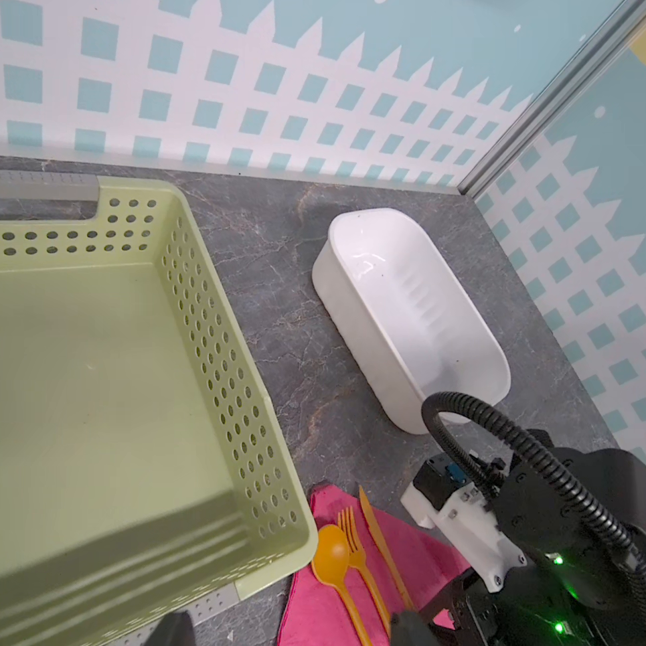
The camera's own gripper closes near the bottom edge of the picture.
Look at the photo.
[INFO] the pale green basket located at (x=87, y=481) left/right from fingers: Left 14 cm
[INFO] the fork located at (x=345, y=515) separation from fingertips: 31 cm
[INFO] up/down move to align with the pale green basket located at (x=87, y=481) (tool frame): Down 11 cm
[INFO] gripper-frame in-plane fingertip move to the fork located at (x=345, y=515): Right 5 cm, down 19 cm
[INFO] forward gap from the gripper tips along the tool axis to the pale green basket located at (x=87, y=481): 20 cm
